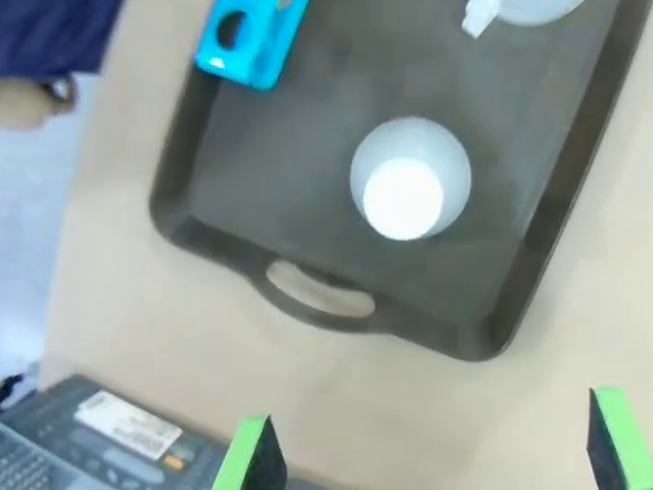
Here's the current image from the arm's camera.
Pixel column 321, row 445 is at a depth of 45.8 cm.
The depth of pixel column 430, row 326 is 41.0 cm.
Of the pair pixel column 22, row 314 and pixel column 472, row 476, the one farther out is pixel column 22, row 314.
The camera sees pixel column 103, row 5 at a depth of 47.4 cm.
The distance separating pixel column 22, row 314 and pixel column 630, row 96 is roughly 173.0 cm.
